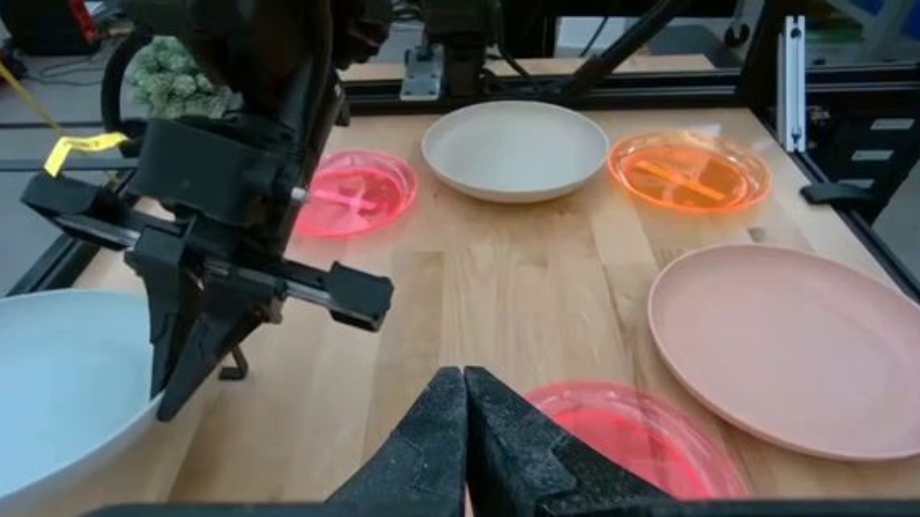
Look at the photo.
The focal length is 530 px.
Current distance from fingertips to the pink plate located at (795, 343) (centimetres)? 37.8 cm
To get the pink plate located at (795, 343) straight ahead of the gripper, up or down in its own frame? down
